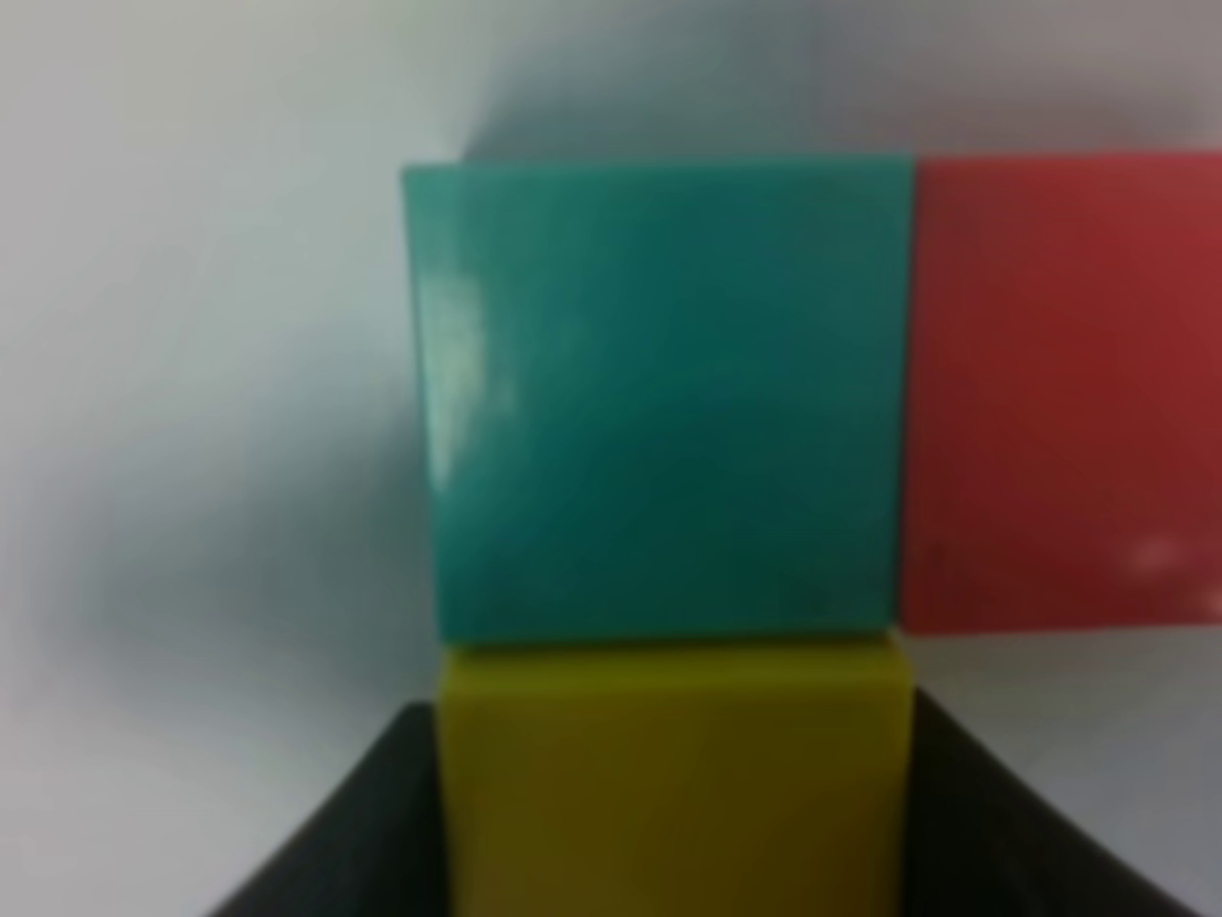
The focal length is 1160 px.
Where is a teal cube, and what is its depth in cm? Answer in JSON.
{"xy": [659, 348], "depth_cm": 9.9}
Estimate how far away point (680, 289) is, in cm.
10.0
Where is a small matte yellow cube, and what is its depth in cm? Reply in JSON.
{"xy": [707, 778], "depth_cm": 10.5}
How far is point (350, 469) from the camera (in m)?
0.139
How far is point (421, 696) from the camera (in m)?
0.145
